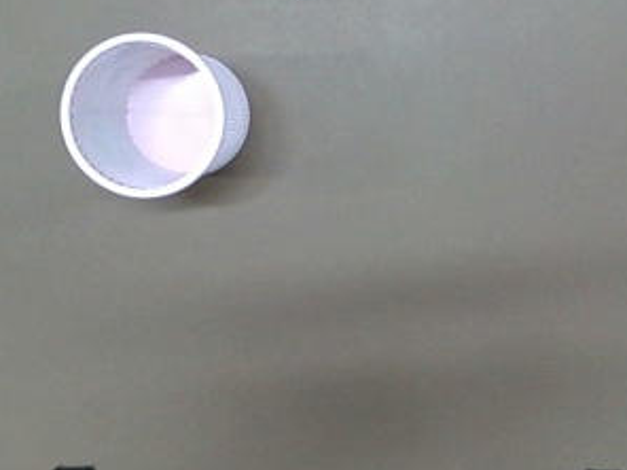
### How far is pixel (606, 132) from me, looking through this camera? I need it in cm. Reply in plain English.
Depth: 51.3 centimeters.

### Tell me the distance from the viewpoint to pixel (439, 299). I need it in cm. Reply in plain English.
54.4 centimeters or so.

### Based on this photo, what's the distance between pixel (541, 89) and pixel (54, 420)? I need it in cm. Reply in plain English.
The distance is about 39.6 centimeters.

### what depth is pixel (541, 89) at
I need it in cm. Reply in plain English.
About 51.3 centimeters.

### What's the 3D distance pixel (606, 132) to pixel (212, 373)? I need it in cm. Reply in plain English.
About 30.7 centimeters, straight-line.

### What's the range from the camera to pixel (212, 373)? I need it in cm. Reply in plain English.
I'd estimate 57.0 centimeters.

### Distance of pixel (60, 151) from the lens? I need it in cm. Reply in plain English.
That's 55.1 centimeters.

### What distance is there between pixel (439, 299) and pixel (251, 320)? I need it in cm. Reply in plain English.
Estimated: 12.7 centimeters.

